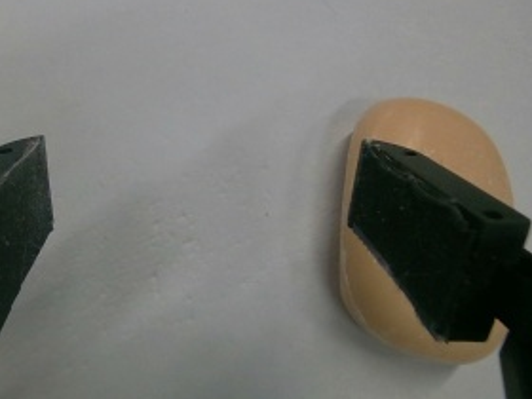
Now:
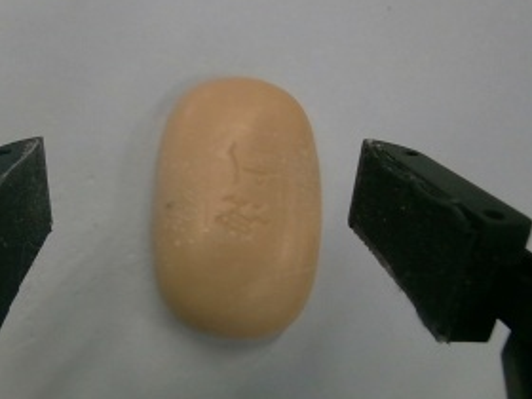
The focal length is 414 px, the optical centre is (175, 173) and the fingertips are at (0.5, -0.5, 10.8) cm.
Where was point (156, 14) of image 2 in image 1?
[328, 36]
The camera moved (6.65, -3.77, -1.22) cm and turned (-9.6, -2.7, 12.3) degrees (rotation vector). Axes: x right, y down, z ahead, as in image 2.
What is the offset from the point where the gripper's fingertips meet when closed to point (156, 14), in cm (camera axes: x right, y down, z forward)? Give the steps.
In image 1: (328, 36)
Lens distortion: small
Corrected for the turn = (328, 36) rotated by (9.6, 2.7, -12.3) degrees = (320, -85)
Parallax in x = 320 − 156 = 164 px
Pixels from centre = 320 − 175 = 145 px
Depth = (focal length × move right − pixels from centre × move ahead) ÷ parallax = (414 × 6.65 − 145 × (-1.22)) ÷ 164 = (2753.1 − (-176.9)) ÷ 164 = 2930 ÷ 164 = 17.9 cm
Right of the camera = (x − centre x) × depth ÷ focal length = (156 − 175) × 17.9 ÷ 414 = -0.8 cm
Down from the camera = (y − centre y) × depth ÷ focal length = (14 − 173) × 17.9 ÷ 414 = -6.9 cm
Offset = (right, down, depth) − fingertips = (-0.8, -6.9, 17.9) − (0.5, -0.5, 10.8) = (-1.3, -6.4, 7.1) cm
Between the fingers? no
